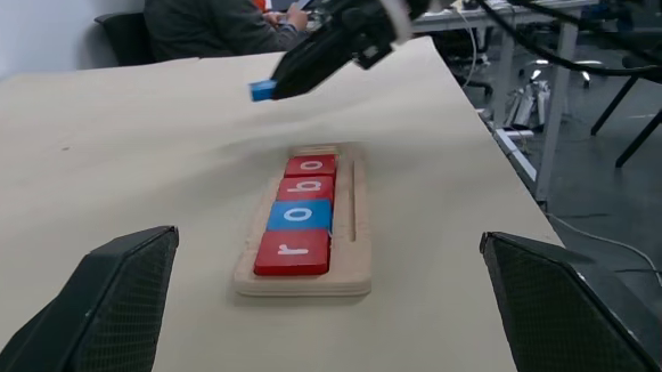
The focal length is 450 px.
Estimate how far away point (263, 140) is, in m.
0.359
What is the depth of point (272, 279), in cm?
19.7
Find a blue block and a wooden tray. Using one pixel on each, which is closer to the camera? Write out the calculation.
Blue block: at (301, 213), depth ≈ 23.4 cm
Wooden tray: at (349, 275), depth ≈ 19.2 cm
Compare the depths: 19.2 < 23.4
Closer to the camera: wooden tray
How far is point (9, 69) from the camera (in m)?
0.802
